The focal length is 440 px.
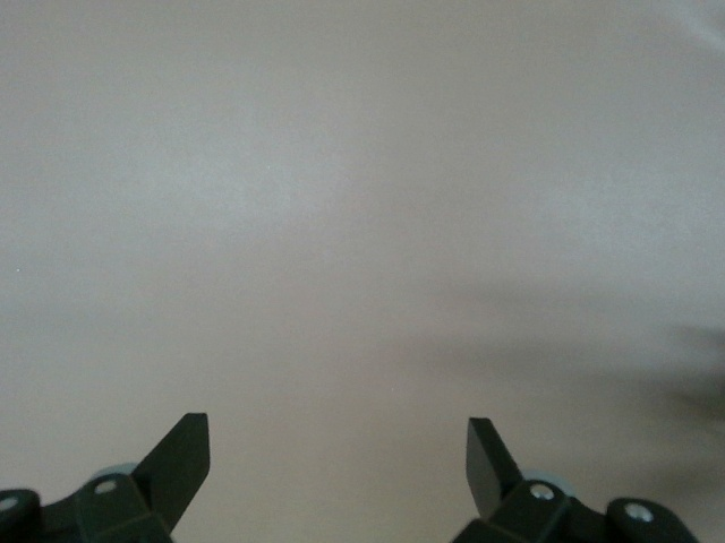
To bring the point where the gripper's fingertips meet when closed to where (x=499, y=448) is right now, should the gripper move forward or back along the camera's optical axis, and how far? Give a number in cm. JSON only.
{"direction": "back", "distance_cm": 3.7}

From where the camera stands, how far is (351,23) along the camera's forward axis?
1.875 ft

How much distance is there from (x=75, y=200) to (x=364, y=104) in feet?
1.374

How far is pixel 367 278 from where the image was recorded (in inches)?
23.68

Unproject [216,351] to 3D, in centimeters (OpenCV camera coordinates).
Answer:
(-21.0, 10.6, 61.7)

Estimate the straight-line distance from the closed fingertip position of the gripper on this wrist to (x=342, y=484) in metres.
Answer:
0.523

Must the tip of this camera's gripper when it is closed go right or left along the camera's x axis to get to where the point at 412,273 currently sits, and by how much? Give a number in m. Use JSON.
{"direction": "right", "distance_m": 0.074}

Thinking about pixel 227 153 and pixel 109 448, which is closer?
pixel 227 153

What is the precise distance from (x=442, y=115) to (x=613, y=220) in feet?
0.882

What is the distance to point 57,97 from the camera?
590 mm

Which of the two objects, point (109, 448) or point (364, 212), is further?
point (109, 448)

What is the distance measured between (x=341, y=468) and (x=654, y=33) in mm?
721

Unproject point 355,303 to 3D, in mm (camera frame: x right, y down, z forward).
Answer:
(-15, 38, 605)

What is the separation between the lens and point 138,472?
0.116m

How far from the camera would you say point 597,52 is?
1.860 feet

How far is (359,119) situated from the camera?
58.3cm

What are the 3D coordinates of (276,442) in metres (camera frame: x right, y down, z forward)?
(-0.127, 0.239, 0.626)

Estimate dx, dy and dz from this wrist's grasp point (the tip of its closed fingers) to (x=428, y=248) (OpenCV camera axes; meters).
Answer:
(0.095, -0.100, 0.431)

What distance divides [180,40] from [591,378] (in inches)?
28.46

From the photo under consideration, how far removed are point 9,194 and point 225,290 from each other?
32.8 centimetres

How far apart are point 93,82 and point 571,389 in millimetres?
777

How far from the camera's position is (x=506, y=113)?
0.577m

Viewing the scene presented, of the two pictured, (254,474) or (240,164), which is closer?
(240,164)

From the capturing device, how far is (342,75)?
578 mm

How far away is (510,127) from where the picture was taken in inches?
22.77
